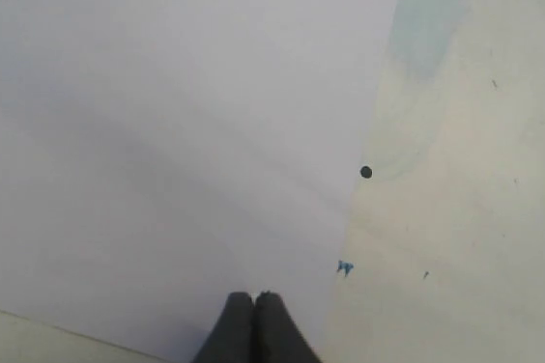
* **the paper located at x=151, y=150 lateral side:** Left
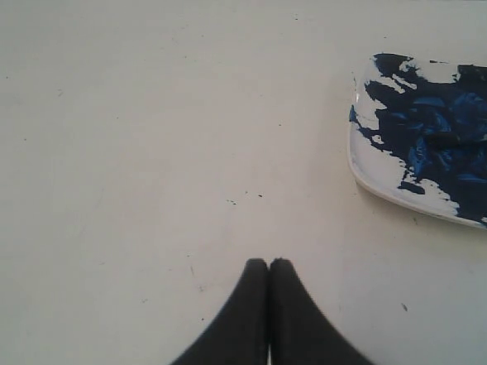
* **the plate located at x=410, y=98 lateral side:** Right
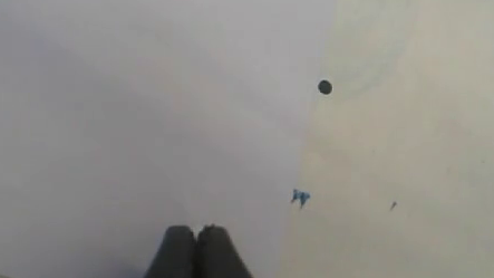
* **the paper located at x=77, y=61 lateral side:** Left
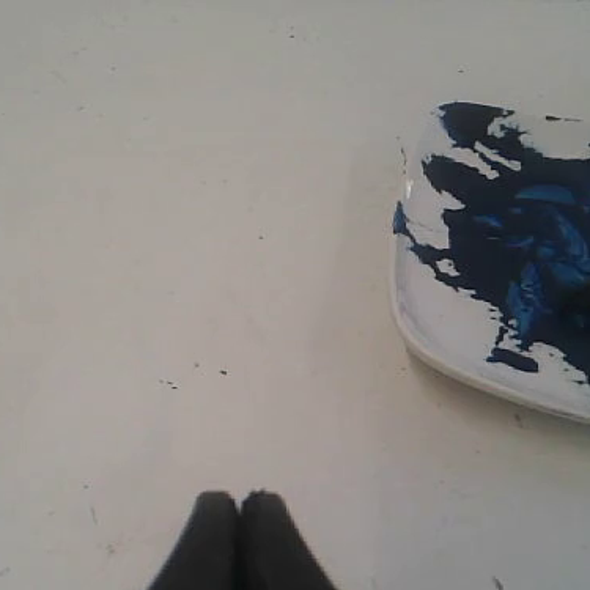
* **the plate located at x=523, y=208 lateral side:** Right
